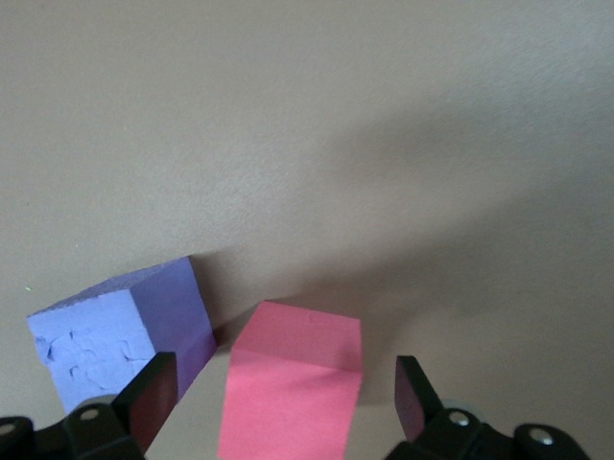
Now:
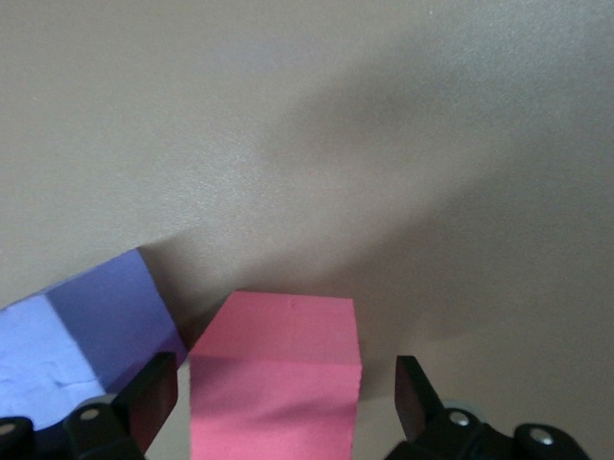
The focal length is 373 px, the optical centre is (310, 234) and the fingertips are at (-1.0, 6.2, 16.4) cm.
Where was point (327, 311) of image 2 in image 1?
[338, 327]
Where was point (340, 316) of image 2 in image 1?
[348, 332]
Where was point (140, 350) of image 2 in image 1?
[186, 341]
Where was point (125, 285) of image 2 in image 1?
[178, 286]
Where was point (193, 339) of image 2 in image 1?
[227, 338]
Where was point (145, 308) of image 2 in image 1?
[191, 307]
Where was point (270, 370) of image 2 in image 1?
[291, 369]
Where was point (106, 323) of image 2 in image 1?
[164, 316]
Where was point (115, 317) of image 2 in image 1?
[171, 312]
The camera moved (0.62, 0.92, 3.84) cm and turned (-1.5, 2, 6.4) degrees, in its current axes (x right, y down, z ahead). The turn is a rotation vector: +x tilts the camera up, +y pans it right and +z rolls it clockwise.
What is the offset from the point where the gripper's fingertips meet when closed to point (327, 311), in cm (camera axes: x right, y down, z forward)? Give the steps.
Same point in image 1: (338, 327)
Lens distortion: small
Without the rotation = (338, 327) rotated by (1.5, -2, -6.4) degrees = (334, 314)
Parallax in x = 334 - 327 = 7 px, too small to triangulate
Estimated depth ~ 16.6 cm
Right of the camera = (x - centre x) * depth / focal length = (327 - 310) * 16.6 / 373 = 0.8 cm
Down from the camera = (y - centre y) * depth / focal length = (311 - 234) * 16.6 / 373 = 3.4 cm
From the fingertips = (right, down, depth) - fingertips = (0.8, 3.4, 16.6) - (-1.0, 6.2, 16.4) = (1.8, -2.8, 0.2) cm
Would the fingertips close on that exact spot? no
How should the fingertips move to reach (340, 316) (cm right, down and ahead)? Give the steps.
Same point in image 1: (348, 332)
Lens distortion: small
Without the rotation = (348, 332) rotated by (1.5, -2, -6.4) degrees = (345, 317)
Parallax in x = 345 - 340 = 5 px, too small to triangulate
Estimated depth ~ 16.1 cm
Right of the camera = (x - centre x) * depth / focal length = (340 - 310) * 16.1 / 373 = 1.3 cm
Down from the camera = (y - centre y) * depth / focal length = (316 - 234) * 16.1 / 373 = 3.5 cm
From the fingertips = (right, down, depth) - fingertips = (1.3, 3.5, 16.1) - (-1.0, 6.2, 16.4) = (2.3, -2.7, -0.3) cm
Would the fingertips close on that exact spot? no
